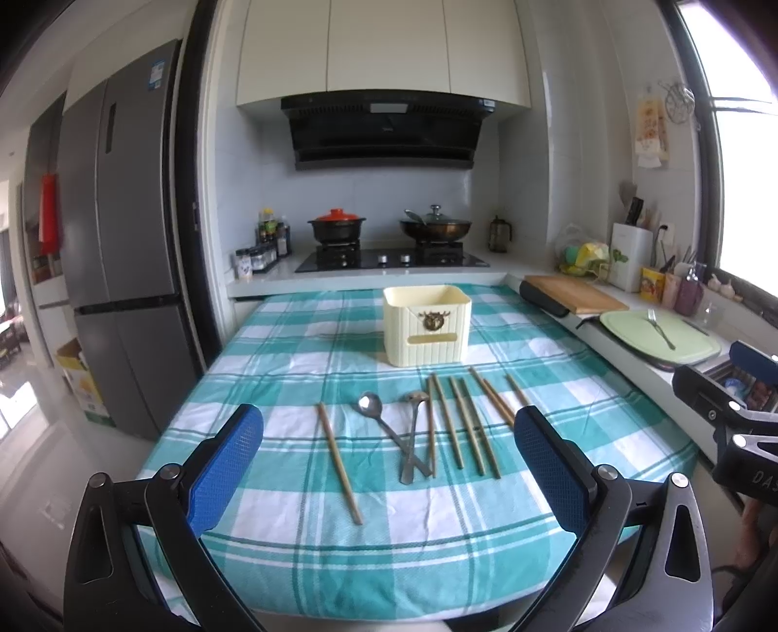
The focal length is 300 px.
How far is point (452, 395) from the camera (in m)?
0.49
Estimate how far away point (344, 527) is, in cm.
26.4
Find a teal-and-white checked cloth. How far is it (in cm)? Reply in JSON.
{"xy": [457, 543], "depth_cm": 24.0}
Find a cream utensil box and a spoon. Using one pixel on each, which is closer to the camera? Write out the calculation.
Cream utensil box: pixel (425, 319), depth ≈ 54.2 cm
Spoon: pixel (368, 404), depth ≈ 44.9 cm
Depths: 44.9 < 54.2
Closer: spoon
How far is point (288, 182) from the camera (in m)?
1.37
